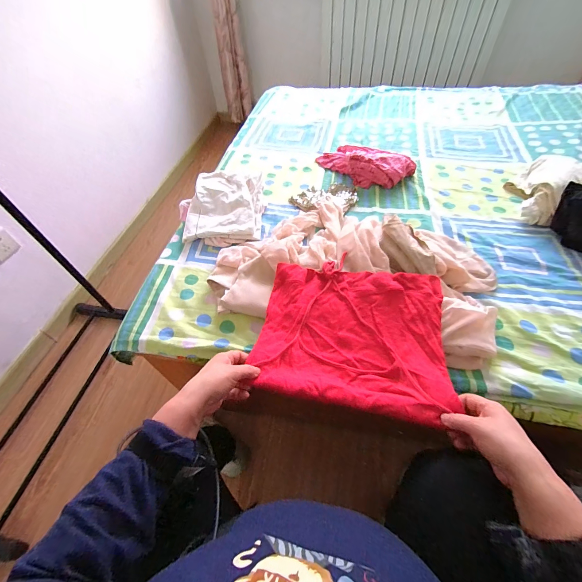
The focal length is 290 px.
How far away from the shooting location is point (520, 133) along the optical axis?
41.66 inches

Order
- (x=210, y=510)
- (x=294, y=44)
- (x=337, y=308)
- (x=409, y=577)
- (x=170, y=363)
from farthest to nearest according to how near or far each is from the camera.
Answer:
(x=294, y=44) → (x=170, y=363) → (x=337, y=308) → (x=210, y=510) → (x=409, y=577)

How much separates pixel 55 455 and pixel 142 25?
1.889 m

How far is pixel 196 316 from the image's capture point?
2.082ft

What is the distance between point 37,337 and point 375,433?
1243 mm

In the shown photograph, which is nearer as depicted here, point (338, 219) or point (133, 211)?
point (338, 219)

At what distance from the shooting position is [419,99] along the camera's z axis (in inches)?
50.26

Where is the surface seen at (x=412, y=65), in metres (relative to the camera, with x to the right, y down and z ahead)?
(0.737, -1.373, 1.743)

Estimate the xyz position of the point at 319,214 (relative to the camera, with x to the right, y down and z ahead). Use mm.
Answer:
(78, -212, 792)

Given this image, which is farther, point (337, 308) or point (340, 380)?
point (337, 308)

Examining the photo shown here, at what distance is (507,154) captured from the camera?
98.0 cm

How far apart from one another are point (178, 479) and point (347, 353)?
0.335m

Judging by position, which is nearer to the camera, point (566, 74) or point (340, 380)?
point (340, 380)

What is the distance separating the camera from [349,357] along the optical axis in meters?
0.547

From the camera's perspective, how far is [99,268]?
4.315 ft

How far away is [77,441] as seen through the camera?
906 mm

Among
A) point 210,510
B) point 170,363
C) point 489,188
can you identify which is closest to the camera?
point 210,510

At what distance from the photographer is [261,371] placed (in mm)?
490

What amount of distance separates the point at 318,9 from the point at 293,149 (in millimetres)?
1213

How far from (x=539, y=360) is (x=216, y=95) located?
248.9cm

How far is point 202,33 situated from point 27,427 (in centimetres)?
231.7

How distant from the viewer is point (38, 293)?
3.598 feet

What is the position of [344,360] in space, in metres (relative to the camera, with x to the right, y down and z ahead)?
(0.102, 0.132, 0.545)
